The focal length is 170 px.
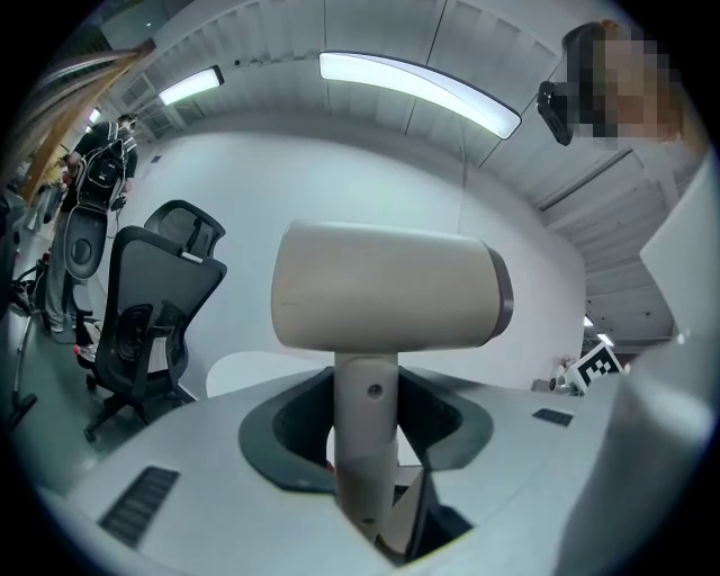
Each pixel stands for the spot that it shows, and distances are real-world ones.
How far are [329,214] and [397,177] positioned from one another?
567 mm

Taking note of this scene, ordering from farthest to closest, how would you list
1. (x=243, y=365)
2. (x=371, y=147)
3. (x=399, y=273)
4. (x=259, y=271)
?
(x=371, y=147)
(x=259, y=271)
(x=243, y=365)
(x=399, y=273)

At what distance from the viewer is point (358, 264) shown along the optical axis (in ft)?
0.236

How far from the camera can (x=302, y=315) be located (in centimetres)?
6.9

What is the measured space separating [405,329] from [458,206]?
1.320 m

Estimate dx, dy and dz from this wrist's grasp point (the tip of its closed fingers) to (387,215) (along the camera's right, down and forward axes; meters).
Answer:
(0.159, -0.486, 0.885)

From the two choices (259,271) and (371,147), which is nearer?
(259,271)

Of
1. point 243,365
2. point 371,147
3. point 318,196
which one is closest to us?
point 243,365

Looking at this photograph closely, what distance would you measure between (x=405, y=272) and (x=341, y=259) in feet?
0.094

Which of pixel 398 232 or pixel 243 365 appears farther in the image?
pixel 243 365

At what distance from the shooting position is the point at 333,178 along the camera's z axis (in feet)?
3.403

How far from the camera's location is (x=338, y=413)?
7.8 cm

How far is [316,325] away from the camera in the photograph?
0.071 meters

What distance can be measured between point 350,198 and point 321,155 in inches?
19.27

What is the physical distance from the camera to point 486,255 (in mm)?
82

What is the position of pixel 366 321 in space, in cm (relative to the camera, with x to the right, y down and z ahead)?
(0.2, 1.5, 7.1)

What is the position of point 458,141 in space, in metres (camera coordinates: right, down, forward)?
(0.824, -1.217, 1.051)

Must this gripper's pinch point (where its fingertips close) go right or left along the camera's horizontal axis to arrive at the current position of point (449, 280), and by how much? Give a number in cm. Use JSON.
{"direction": "right", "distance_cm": 3.3}

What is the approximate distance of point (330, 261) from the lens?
72 millimetres

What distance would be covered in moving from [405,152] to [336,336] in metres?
1.557

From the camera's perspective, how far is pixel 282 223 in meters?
0.955

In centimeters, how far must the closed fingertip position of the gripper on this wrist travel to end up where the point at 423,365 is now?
87.5

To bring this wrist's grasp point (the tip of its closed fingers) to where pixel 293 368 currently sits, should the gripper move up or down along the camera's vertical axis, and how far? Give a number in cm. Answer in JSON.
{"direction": "down", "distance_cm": 27.2}

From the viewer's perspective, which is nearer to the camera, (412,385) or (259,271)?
(412,385)

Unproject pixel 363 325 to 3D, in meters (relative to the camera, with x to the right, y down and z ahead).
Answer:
(0.001, 0.017, 0.072)

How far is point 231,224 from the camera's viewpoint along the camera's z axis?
94.3 cm

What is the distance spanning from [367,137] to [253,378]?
1.712m
